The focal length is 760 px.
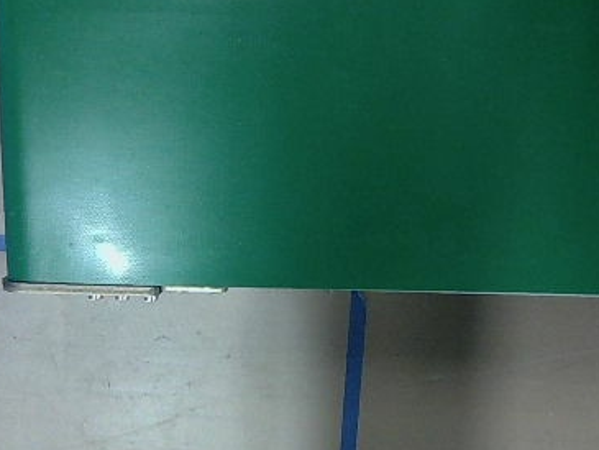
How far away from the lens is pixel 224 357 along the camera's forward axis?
46.3cm

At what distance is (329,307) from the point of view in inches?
18.10

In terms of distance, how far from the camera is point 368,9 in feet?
1.223

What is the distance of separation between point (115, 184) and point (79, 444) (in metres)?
0.186

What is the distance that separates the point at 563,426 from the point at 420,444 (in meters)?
0.090

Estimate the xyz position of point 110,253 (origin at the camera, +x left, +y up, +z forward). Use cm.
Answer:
(9.5, -1.5, 38.4)

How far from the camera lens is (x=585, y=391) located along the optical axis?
1.535ft

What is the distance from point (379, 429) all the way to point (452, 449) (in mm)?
48

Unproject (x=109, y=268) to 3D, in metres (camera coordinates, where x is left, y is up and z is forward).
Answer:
(0.096, -0.022, 0.385)

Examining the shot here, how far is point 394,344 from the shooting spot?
0.463 m

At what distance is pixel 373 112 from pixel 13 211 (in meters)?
0.185

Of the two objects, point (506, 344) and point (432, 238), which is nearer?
point (432, 238)

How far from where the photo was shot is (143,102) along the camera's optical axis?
377mm

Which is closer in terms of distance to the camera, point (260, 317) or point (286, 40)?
point (286, 40)

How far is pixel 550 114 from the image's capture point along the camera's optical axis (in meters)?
0.380

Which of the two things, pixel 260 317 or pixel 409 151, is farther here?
pixel 260 317

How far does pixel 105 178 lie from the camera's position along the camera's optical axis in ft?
1.250

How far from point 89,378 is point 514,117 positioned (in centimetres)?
29.0

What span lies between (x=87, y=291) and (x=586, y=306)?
0.293 m

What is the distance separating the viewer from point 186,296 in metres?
0.458

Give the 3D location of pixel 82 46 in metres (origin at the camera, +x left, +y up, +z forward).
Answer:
(0.104, 0.085, 0.374)
